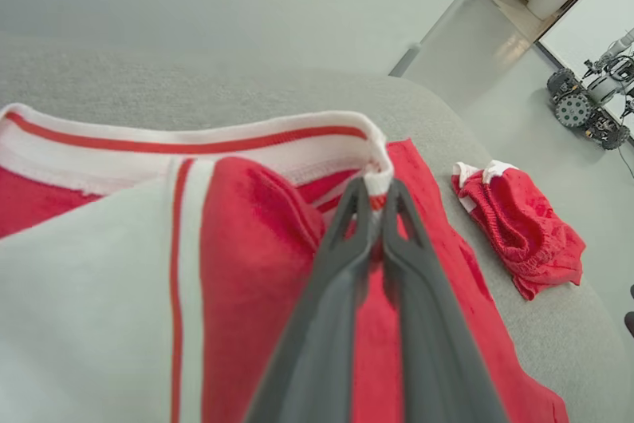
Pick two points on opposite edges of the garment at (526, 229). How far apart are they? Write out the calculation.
Physical size ≈ 14.0 cm
Edges: (486, 167), (561, 282)
Size in the image = √((561 − 486)² + (282 − 167)²) = 137 px
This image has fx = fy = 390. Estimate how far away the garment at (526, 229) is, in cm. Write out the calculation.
Depth = focal length × physical size ÷ size in the image = 390 × 14.0 ÷ 137 = 39.9 cm
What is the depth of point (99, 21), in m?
0.565
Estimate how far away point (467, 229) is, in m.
0.394
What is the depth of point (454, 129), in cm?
56.7
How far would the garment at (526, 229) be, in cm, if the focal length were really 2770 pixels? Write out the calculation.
Depth = focal length × physical size ÷ size in the image = 2770 × 14.0 ÷ 137 = 283.1 cm
